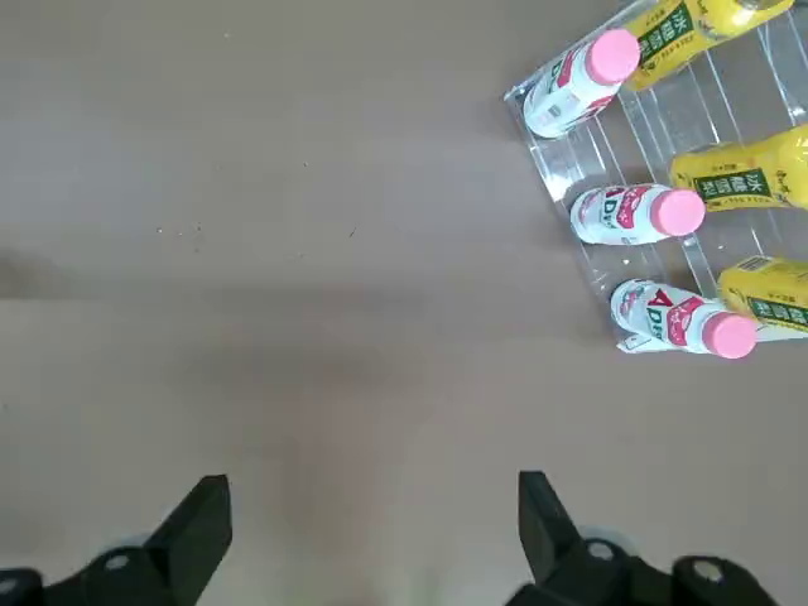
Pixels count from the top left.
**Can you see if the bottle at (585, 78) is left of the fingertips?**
no

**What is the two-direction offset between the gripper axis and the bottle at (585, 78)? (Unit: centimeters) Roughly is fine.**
16 centimeters right and 22 centimeters up

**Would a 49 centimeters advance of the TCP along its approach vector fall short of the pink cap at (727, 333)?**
no

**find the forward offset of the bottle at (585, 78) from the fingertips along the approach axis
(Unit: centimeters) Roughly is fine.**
approx. 29 centimeters

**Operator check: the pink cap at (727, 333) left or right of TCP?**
right

